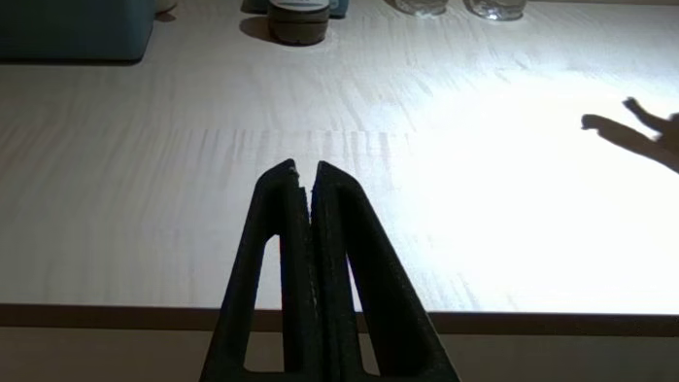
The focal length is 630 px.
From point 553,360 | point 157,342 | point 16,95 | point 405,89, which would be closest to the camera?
point 157,342

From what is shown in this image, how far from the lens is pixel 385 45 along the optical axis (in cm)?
69.5

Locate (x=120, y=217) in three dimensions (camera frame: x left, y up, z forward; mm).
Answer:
(151, -18, 424)

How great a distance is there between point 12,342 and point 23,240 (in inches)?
2.68

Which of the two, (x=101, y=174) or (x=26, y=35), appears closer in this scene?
(x=101, y=174)

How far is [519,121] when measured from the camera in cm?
58.2

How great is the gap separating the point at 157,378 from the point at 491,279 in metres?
0.221

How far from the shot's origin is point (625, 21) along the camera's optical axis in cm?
80.8

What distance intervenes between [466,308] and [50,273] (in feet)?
0.839

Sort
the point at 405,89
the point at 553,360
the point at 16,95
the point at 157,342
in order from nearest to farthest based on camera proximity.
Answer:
1. the point at 157,342
2. the point at 553,360
3. the point at 16,95
4. the point at 405,89

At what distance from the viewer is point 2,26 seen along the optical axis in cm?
56.2

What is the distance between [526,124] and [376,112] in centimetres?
12.9

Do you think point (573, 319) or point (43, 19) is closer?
point (573, 319)

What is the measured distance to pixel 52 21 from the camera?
22.17 inches

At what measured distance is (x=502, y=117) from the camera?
1.923 feet

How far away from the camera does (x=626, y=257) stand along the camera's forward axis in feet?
1.467

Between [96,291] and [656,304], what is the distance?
34.0 centimetres

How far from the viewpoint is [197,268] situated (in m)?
0.392

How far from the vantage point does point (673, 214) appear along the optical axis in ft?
1.618

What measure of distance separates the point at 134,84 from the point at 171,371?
0.961 feet

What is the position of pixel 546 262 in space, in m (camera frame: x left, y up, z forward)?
(-0.132, -0.047, 0.434)

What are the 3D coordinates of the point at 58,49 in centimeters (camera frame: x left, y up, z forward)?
(26.9, 13.7, 58.1)
